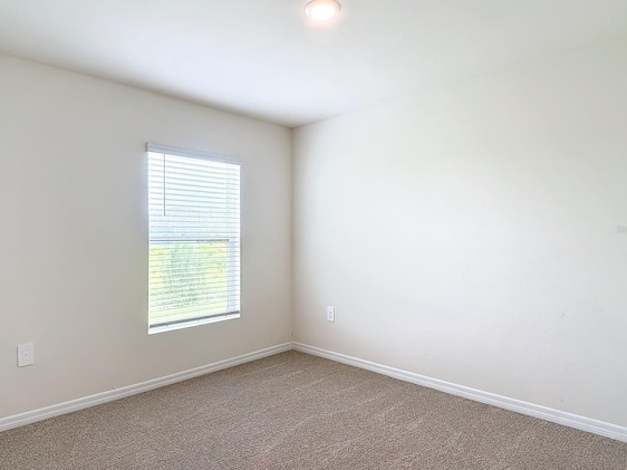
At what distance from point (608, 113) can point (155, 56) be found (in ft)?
8.59

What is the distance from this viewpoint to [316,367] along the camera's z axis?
3.52 m

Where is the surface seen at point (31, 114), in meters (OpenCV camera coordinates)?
(-1.71, -0.73, 2.44)

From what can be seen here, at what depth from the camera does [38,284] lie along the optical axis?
2.47m

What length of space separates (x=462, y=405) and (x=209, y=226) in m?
2.29

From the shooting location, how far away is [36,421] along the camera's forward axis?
2446 mm

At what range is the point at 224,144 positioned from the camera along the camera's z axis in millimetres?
3483

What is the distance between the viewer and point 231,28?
211 centimetres

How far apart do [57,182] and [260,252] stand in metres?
1.75

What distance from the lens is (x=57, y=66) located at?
251 cm

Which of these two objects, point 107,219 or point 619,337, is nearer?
point 619,337

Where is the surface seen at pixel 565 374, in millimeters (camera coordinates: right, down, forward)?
(1494, 829, 2514)

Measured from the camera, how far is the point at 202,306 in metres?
3.36

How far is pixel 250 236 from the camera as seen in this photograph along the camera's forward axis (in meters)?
3.70

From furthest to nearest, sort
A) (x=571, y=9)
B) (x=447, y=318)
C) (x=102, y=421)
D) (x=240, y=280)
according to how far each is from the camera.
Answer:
(x=240, y=280)
(x=447, y=318)
(x=102, y=421)
(x=571, y=9)

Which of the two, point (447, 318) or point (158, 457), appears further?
point (447, 318)

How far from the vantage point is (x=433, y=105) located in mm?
3065

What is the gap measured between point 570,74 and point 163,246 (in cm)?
291

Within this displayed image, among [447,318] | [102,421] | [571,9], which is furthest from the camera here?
[447,318]

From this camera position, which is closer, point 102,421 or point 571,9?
point 571,9

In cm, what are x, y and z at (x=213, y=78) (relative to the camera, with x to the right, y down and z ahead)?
(-68, -106, 277)

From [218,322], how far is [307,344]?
960mm

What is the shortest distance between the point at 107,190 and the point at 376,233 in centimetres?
205
